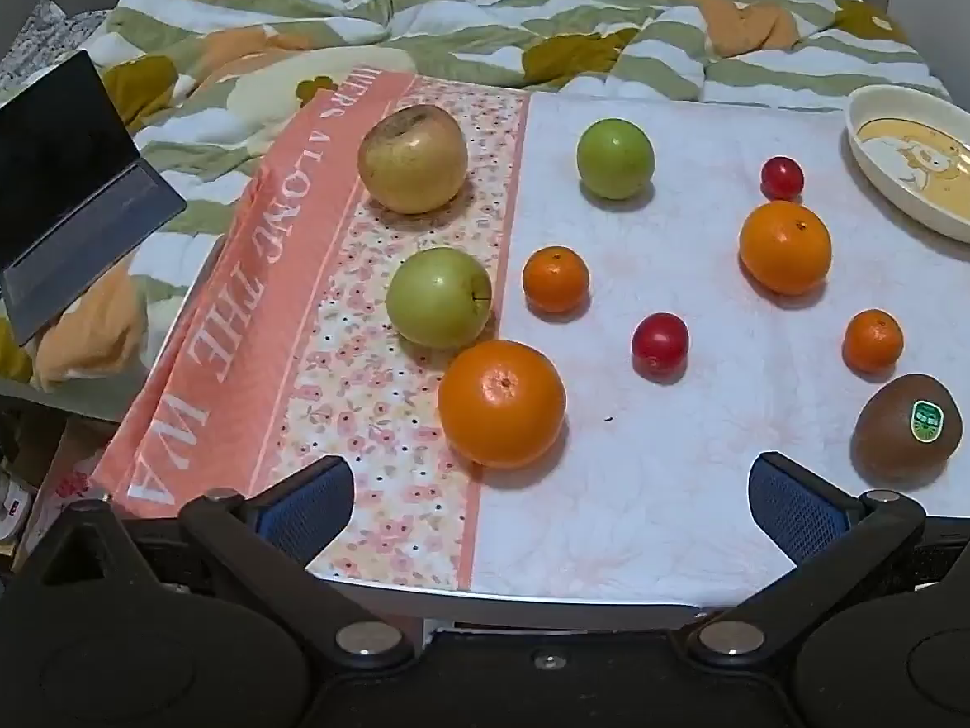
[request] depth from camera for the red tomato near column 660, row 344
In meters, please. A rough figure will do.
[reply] About 0.31 m.
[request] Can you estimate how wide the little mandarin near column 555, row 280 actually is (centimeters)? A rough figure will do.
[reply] About 4 cm.
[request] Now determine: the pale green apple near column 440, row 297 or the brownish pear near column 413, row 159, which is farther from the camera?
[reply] The brownish pear.
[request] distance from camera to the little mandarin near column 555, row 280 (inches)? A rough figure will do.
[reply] About 13 in.
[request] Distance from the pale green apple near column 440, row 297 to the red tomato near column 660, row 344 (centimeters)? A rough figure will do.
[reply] About 11 cm.
